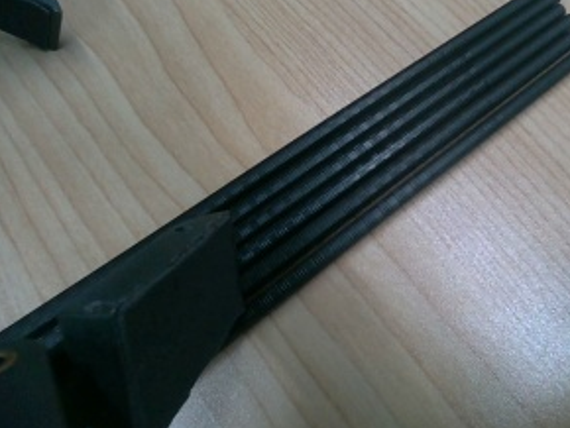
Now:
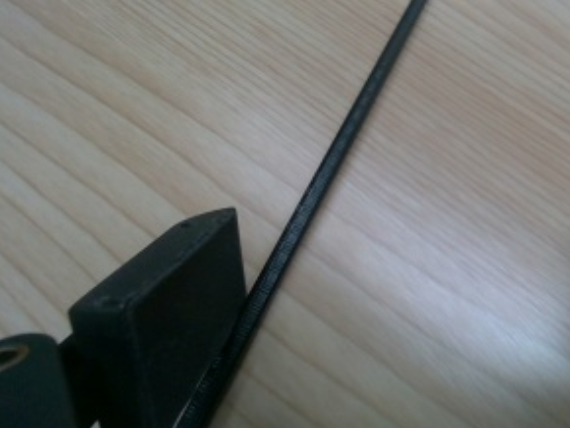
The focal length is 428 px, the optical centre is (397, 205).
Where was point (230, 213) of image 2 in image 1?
on the gripper
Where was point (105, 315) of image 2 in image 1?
on the gripper
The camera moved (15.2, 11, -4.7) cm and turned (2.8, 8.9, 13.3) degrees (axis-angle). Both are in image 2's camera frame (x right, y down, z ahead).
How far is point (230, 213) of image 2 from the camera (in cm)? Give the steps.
Match in image 1: it moves with the camera, so can't triangulate
Depth ≈ 8.3 cm
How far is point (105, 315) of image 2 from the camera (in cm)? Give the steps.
Match in image 1: it moves with the camera, so can't triangulate
Depth ≈ 5.4 cm
